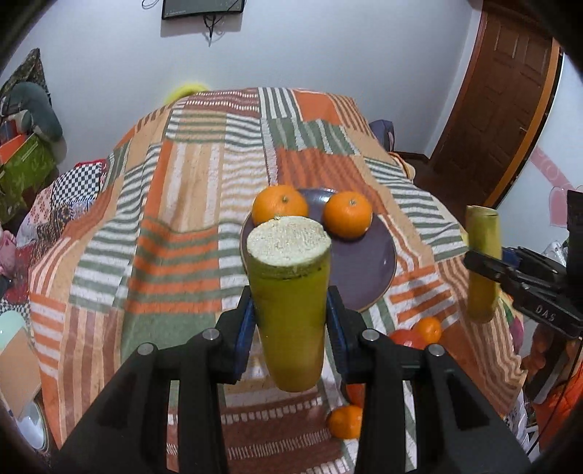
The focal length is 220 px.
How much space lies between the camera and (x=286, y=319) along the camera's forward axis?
3.63 inches

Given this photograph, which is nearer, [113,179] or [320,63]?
[113,179]

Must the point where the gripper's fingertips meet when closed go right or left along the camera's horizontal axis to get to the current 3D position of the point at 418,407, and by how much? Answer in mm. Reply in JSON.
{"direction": "right", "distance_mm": 44}

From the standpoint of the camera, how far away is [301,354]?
0.102m

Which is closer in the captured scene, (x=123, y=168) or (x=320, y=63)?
(x=123, y=168)

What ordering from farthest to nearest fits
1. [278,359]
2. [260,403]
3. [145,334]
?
[145,334], [260,403], [278,359]

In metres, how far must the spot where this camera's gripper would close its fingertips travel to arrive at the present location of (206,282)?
0.137

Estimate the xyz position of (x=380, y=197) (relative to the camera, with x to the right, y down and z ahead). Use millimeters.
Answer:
(152, -64, 362)

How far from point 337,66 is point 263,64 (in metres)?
0.456

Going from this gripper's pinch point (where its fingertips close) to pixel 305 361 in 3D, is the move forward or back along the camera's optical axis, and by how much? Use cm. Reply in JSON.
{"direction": "back", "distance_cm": 2.6}

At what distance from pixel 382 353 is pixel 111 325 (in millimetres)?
237

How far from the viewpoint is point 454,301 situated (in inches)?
9.58

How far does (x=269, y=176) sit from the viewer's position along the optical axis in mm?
350

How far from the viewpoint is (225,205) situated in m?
0.299

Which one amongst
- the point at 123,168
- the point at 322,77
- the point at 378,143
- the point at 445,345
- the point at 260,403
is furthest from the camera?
the point at 322,77

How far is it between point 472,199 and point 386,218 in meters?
1.859

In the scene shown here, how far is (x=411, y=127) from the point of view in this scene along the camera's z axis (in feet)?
5.272

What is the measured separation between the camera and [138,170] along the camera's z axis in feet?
1.088

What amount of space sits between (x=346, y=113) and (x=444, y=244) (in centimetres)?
45.3

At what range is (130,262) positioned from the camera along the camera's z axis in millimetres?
194

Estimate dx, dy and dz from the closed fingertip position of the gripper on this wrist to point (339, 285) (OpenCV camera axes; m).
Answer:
(0.053, 0.022, 0.111)

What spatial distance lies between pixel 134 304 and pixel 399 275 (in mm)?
314

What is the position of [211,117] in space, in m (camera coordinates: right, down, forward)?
(-0.165, -0.240, 0.392)

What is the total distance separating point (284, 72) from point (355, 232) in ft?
3.885

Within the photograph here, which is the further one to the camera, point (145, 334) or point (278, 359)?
point (145, 334)

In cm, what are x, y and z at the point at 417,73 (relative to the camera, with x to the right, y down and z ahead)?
(94.9, -122.7, 117.6)

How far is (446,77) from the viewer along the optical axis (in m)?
1.224
